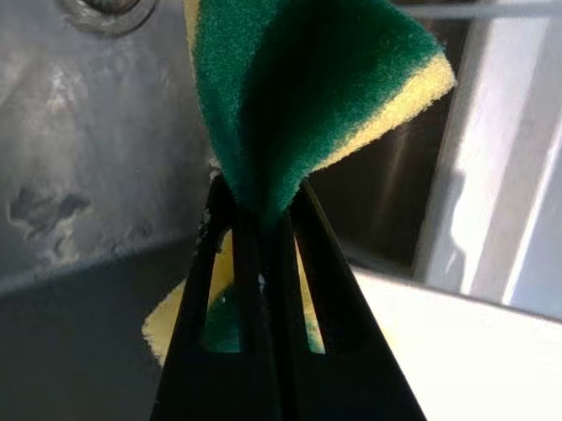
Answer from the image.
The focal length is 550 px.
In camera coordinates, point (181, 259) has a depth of fifty-five centimetres.
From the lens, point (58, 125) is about forty-three centimetres away.
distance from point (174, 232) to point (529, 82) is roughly forty-three centimetres
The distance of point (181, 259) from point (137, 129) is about fourteen centimetres.
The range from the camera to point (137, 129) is fifty centimetres.
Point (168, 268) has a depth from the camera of fifty-two centimetres.
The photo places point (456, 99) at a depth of fifty-three centimetres.
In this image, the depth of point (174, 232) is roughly fifty-seven centimetres.
